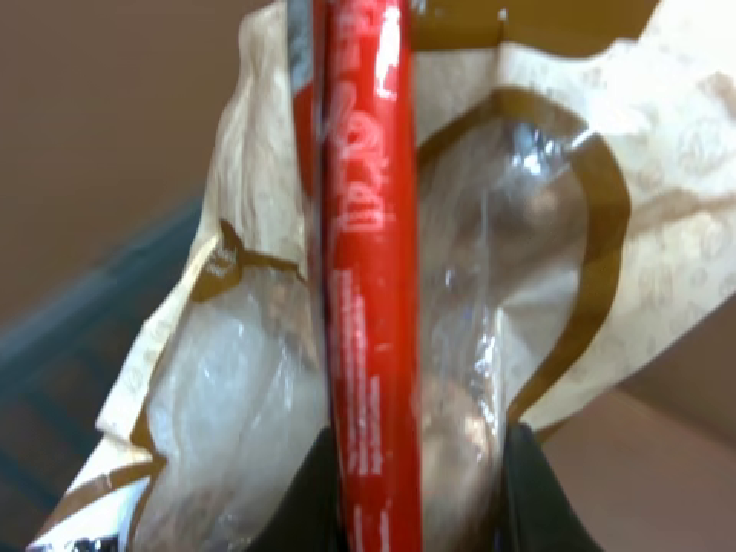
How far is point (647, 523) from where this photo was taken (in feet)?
1.614

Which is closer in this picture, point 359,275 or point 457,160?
point 359,275

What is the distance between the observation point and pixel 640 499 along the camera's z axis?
0.510 m

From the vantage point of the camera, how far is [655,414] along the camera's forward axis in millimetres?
580

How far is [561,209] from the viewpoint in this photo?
118 millimetres

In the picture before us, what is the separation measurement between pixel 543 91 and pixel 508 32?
16mm

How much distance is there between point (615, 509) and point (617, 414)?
11.9 centimetres

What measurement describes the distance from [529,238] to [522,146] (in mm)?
22

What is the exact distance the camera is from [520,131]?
11.6 cm

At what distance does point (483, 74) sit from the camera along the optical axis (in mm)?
115

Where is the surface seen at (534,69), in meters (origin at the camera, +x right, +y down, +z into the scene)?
(0.040, -0.049, 0.115)

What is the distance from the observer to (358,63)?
0.082 metres

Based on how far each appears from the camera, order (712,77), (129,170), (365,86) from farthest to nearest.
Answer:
(129,170) → (712,77) → (365,86)

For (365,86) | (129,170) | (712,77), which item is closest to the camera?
(365,86)

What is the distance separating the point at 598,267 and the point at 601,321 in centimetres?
1.4

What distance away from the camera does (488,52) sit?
115 millimetres

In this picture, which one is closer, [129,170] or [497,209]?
[497,209]

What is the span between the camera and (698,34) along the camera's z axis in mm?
111

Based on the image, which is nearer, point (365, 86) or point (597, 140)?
point (365, 86)

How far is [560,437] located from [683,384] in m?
0.156

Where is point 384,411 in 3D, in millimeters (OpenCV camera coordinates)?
(3, 22, 83)

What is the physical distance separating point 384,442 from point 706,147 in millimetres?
102

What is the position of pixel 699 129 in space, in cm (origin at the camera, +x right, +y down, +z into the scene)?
(8.0, -3.5, 11.2)
